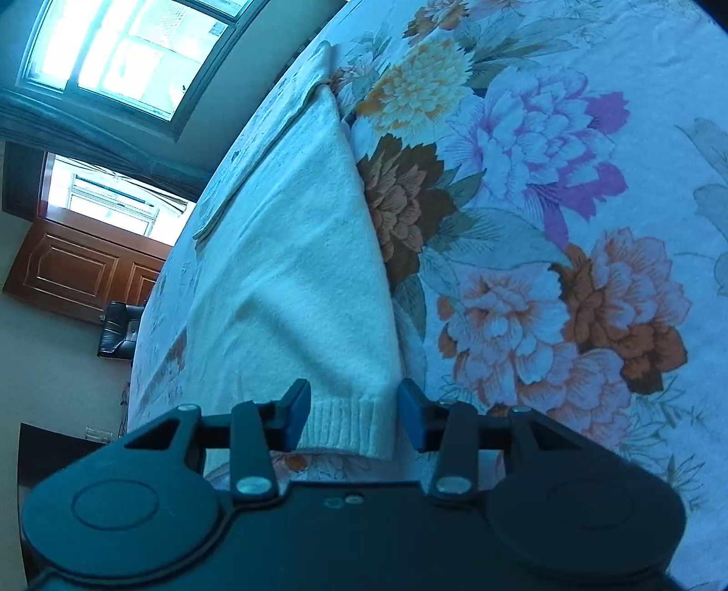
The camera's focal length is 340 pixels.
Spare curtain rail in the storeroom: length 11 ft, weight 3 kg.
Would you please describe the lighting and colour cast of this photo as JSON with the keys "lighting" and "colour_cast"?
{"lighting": "daylight from windows that look overexposed", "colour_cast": "bluish"}
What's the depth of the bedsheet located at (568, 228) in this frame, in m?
roughly 0.120m
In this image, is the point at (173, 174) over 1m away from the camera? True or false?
true
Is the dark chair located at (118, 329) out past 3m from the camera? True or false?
false
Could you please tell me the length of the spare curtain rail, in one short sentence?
The spare curtain rail is 11 ft long.
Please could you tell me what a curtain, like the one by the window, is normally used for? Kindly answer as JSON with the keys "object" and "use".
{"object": "curtain", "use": "blocking light and giving privacy at a window"}
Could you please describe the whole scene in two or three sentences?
A pale knitted garment is spread out on a surface covered with floral fabric, with a dark gripper at the bottom of the view. The room appears tilted, with bright windows, a curtain, a brown wooden door and a dark seat in the background.
